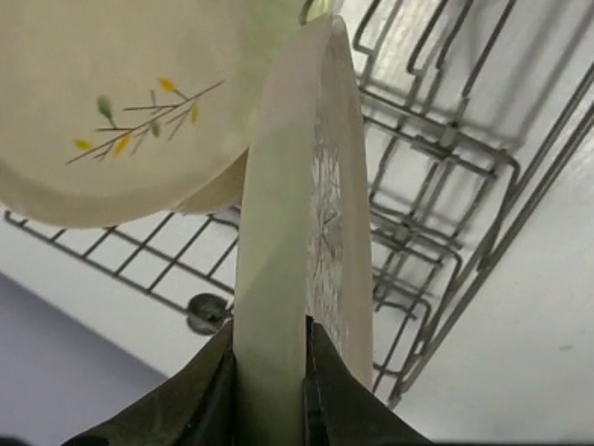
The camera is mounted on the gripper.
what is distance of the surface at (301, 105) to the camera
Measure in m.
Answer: ~0.135 meters
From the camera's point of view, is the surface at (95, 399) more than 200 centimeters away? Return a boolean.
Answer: False
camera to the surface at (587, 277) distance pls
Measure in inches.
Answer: ~14.5 inches
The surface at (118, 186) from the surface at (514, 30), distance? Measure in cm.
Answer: ~21.1 centimeters
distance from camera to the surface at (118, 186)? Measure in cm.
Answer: ~29.5 centimeters
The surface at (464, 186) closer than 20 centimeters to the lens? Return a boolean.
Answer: False
